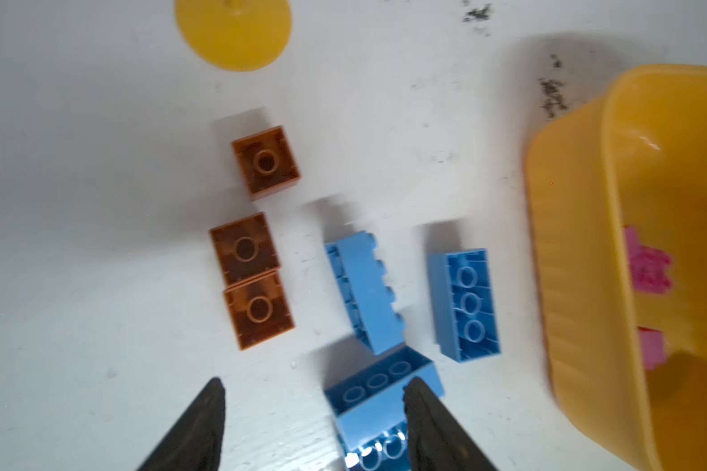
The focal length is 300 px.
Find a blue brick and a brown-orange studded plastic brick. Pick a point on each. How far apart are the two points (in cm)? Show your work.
Blue brick: pixel (460, 285), depth ≈ 19.4 cm
Brown-orange studded plastic brick: pixel (262, 152), depth ≈ 17.7 cm
Gap in the image plane ≈ 14.5 cm
Depth gap = 19.4 − 17.7 = 1.7 cm
Total distance = √(gap in the image plane² + depth gap²) = √(14.5² + 1.7²) = 14.6 cm
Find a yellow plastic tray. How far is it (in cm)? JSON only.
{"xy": [640, 161], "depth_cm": 25.8}
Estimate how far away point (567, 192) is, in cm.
19.7
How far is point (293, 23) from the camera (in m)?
0.211
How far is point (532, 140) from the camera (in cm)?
23.7
